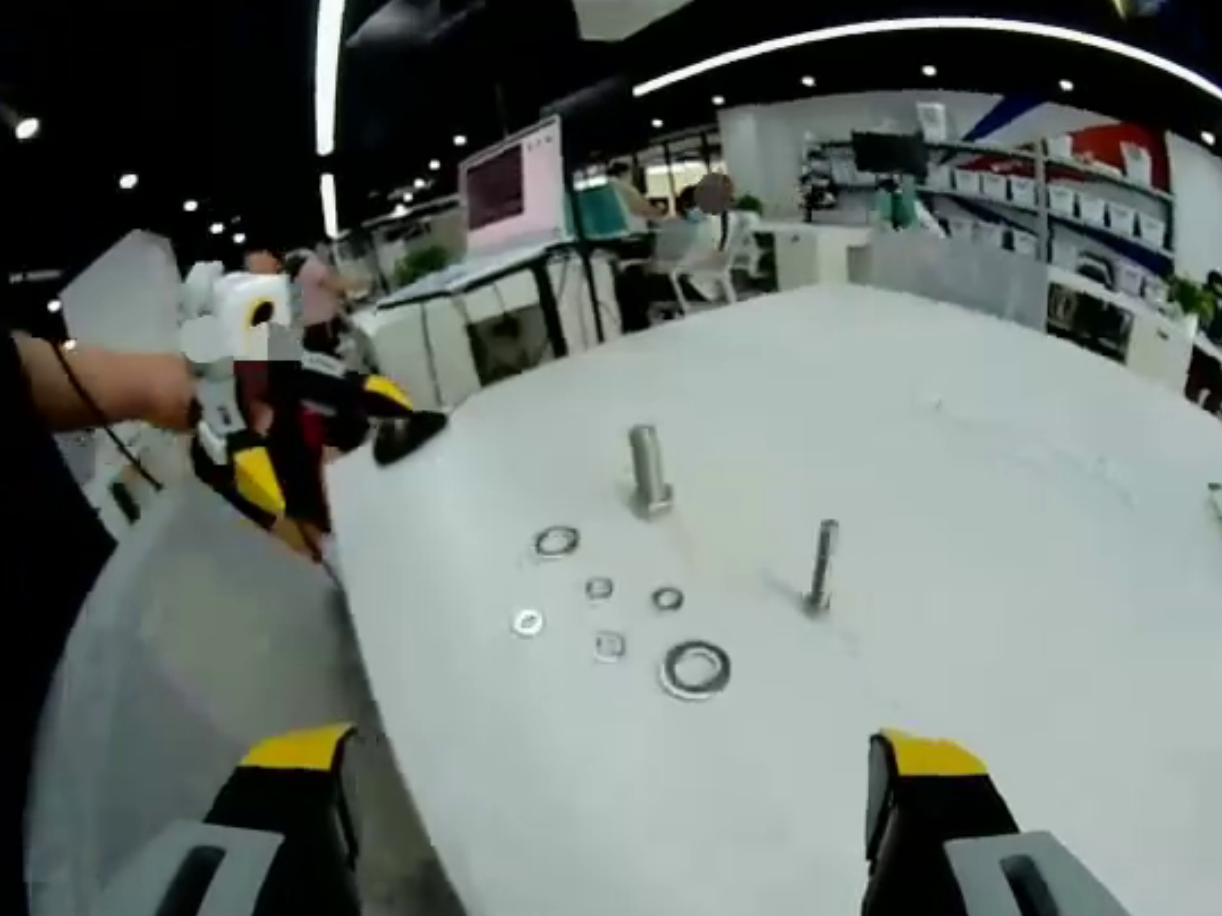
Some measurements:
Query: Hey, how wide's the small washer @ (694, 672)?
(A) 0.018 m (B) 0.037 m
Result: (B)
Query: At what distance from the camera does the small washer @ (694, 672) appear?
(A) 0.238 m (B) 0.486 m (C) 0.116 m (D) 0.057 m
Result: (A)
